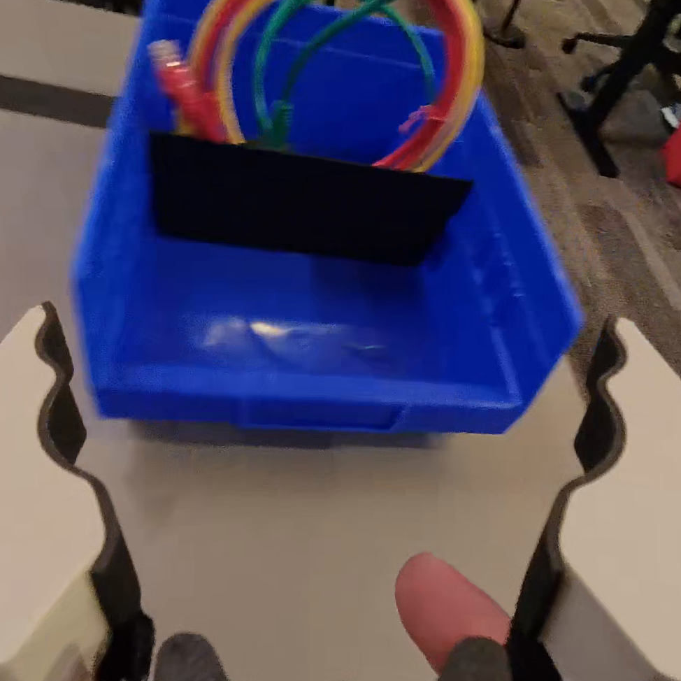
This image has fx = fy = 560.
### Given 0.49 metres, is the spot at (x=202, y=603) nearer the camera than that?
Yes.

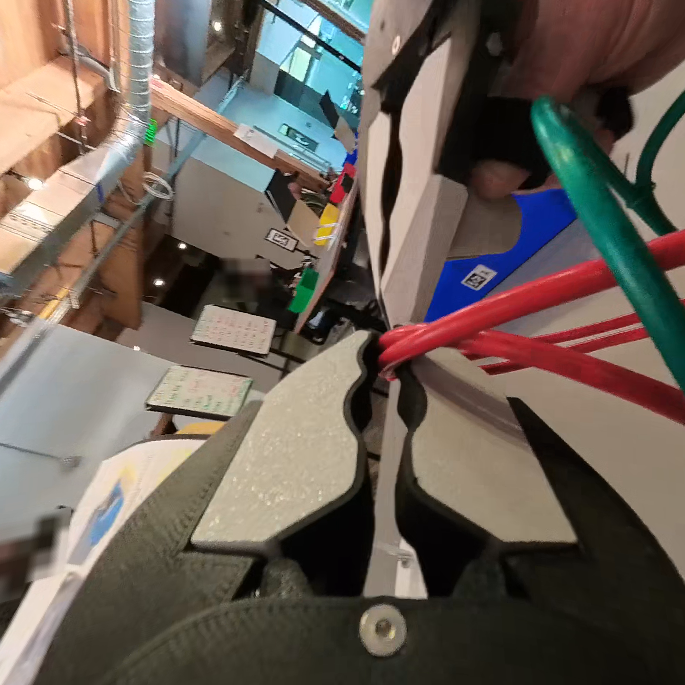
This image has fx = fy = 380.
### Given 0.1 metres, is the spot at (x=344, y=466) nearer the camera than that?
Yes.

